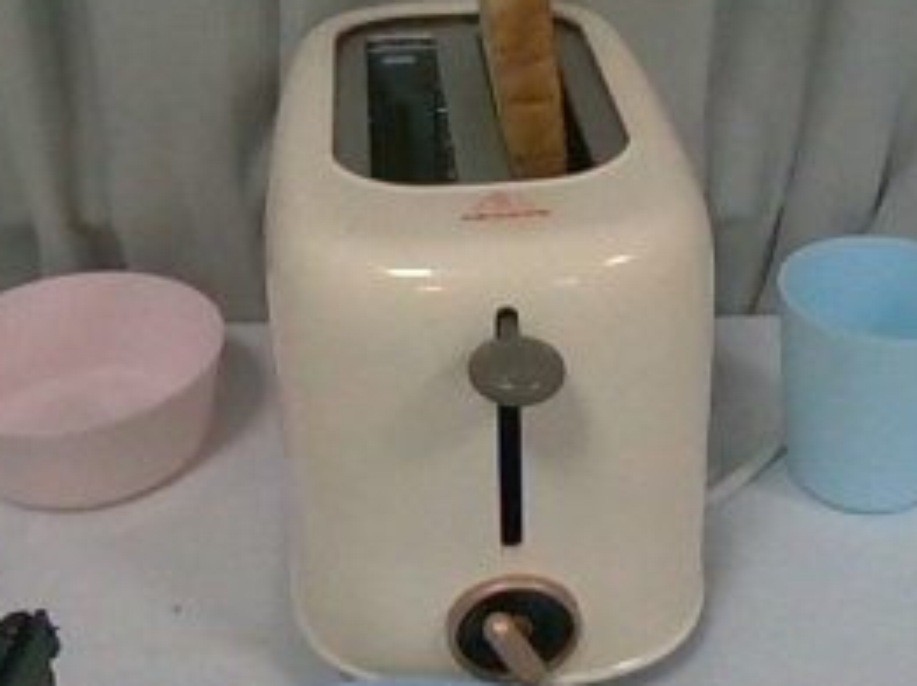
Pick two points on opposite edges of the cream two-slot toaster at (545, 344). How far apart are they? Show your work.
Physical size ≈ 12.4 cm
Endpoints: (274, 344), (712, 344)
Size in the image = 712 - 274 = 438 px
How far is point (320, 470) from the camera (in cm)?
40.4
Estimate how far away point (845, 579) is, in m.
0.50
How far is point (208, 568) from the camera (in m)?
0.51
